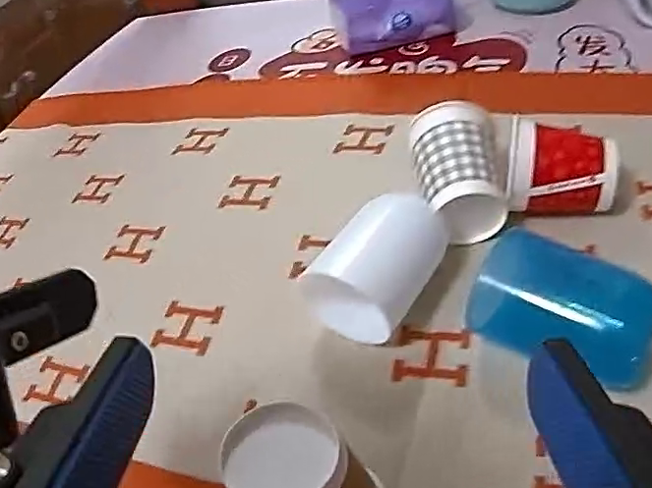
Operator: how far away is the white cup at [368, 277] from the camera in this shot
Give it in inches. Round it. Just the number.
Robot: 14
Operator: how far away is the blue cup at [537, 290] from the camera in this shot
Give it in inches. Round it. Just the number.
Robot: 12
Operator: how far away is the red cup at [560, 170] from the camera in this shot
Give it in inches. Round it. Just the number.
Robot: 15
Operator: Before I pick it up, is the white cup at [368, 277] wider than 1 inch?
Robot: yes
Operator: Need to know how long the white cup at [368, 277] is before moving on. Give it in inches. Round it. Just the number.
Robot: 4
